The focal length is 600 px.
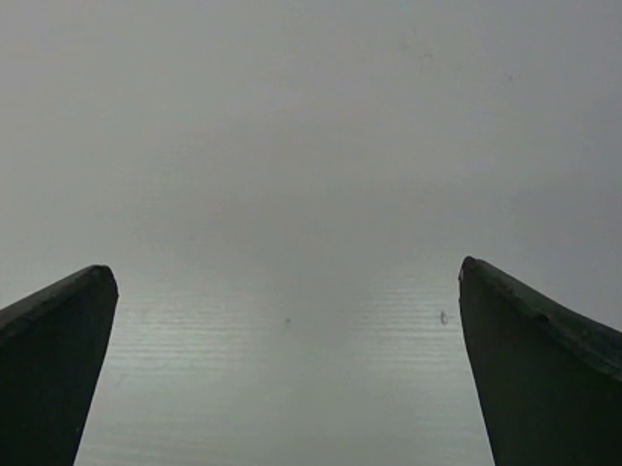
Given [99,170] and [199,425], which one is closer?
[199,425]

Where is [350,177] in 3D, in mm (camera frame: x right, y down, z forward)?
(25, -36, 383)

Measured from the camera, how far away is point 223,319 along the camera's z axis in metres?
0.367

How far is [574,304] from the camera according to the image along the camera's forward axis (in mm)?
352

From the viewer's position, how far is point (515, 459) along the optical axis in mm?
114

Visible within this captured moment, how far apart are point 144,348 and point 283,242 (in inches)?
4.19

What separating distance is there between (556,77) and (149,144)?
275 mm

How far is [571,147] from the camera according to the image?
0.375m

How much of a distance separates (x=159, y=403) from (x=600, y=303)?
265 mm

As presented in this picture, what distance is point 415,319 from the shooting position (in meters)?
0.357

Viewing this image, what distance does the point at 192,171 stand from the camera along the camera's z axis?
15.51 inches

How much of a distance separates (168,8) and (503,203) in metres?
0.274

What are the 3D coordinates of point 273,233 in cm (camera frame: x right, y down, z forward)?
(-2.4, 0.0, 37.8)

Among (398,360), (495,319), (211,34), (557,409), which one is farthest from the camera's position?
(211,34)

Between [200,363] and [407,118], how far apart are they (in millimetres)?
202

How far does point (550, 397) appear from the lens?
0.315 feet

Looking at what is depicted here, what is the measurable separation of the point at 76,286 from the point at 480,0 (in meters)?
0.371

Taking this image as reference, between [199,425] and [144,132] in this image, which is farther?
[144,132]

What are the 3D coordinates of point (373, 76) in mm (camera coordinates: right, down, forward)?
(42, -106, 400)

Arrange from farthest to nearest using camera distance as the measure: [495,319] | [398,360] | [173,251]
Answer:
[173,251] > [398,360] > [495,319]

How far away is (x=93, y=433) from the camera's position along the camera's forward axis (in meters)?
0.357

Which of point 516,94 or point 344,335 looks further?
point 516,94

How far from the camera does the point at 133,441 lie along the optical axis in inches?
13.94
